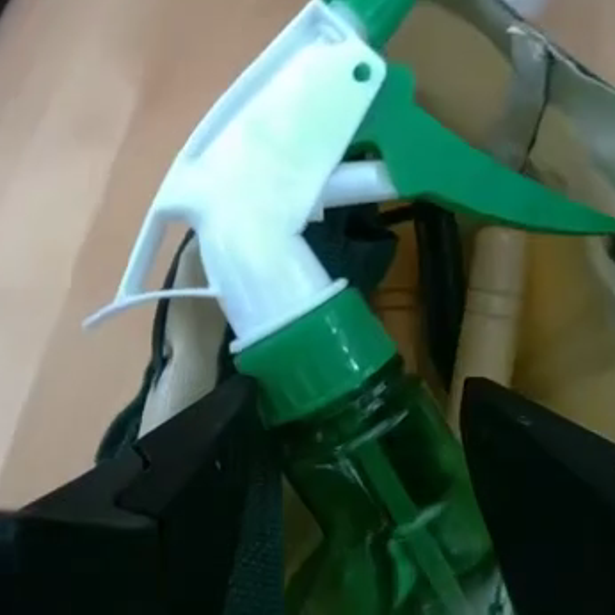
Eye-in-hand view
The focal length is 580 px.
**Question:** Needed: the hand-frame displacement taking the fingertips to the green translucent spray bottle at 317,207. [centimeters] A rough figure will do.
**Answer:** Left 1cm; up 3cm; forward 2cm

